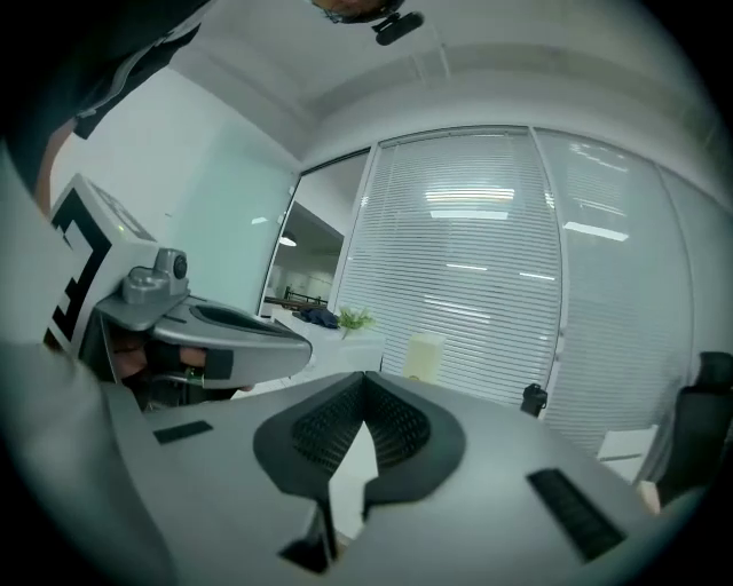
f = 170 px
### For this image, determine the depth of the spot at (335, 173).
1697 millimeters

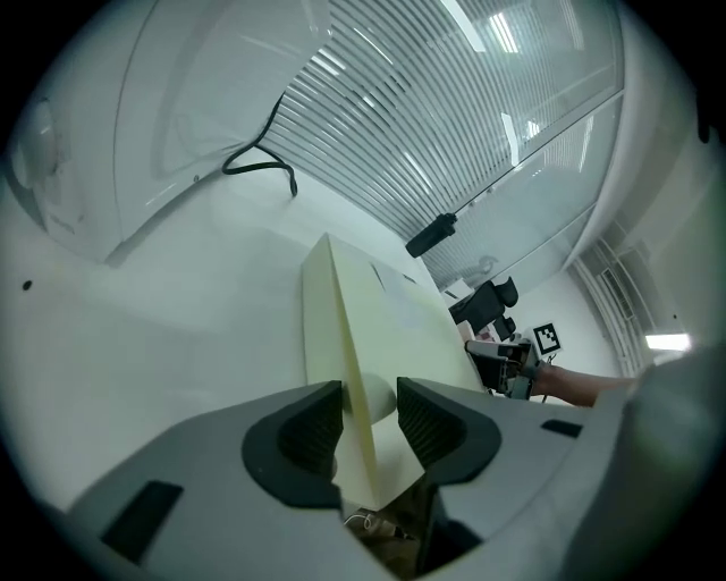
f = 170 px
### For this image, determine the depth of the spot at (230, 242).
156 millimeters

